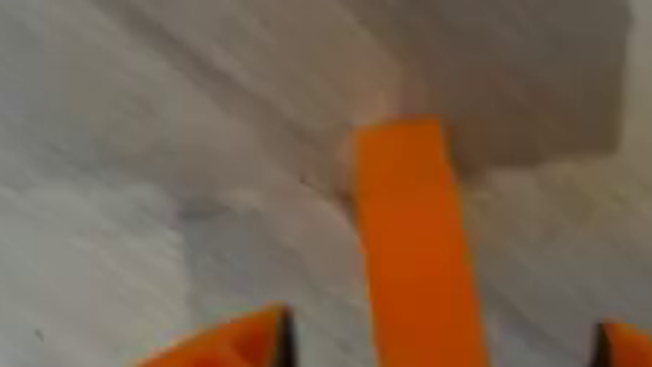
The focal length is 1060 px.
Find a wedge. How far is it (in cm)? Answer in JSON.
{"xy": [423, 310], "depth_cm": 19.1}
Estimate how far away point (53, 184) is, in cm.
24.5
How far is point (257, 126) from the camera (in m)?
0.243
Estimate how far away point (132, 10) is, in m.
0.228
